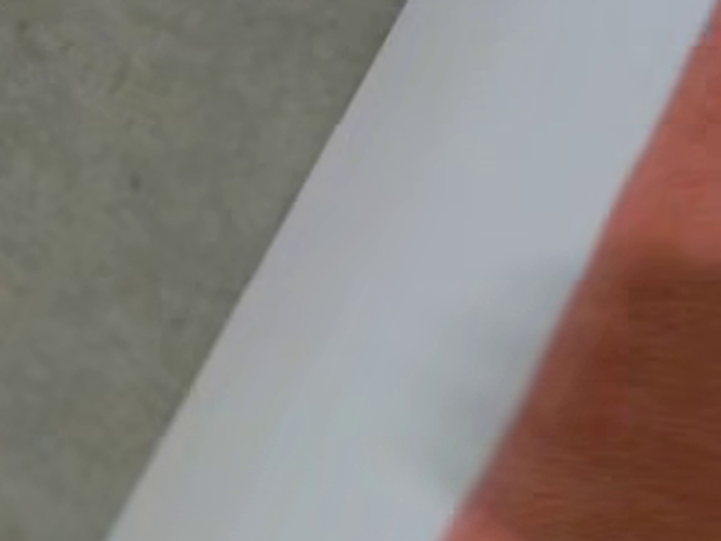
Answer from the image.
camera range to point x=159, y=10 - 24.1 in
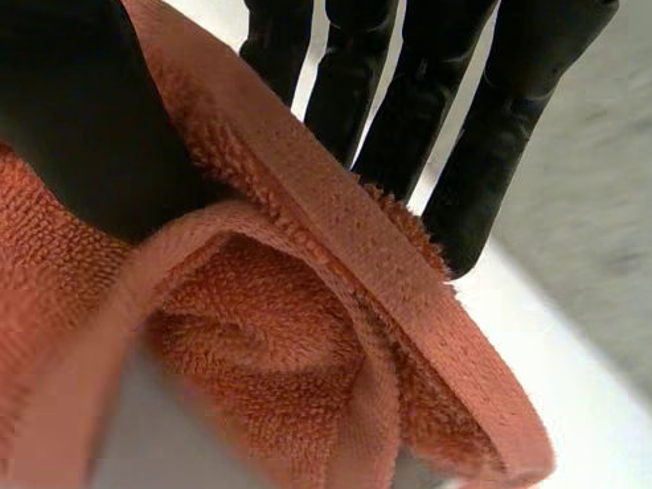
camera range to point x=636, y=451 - 16.6 in
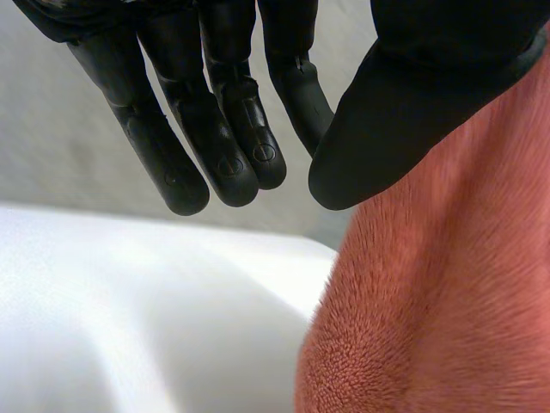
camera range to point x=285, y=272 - 27.3 in
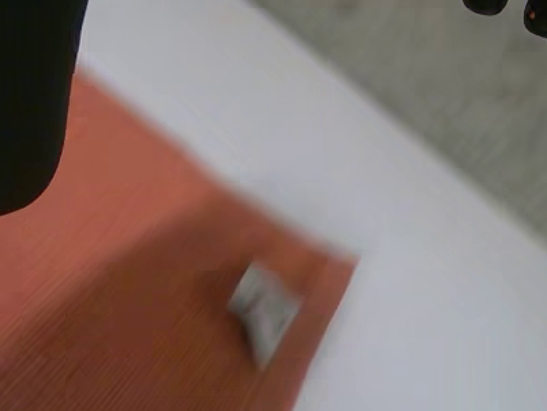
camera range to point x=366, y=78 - 24.6 in
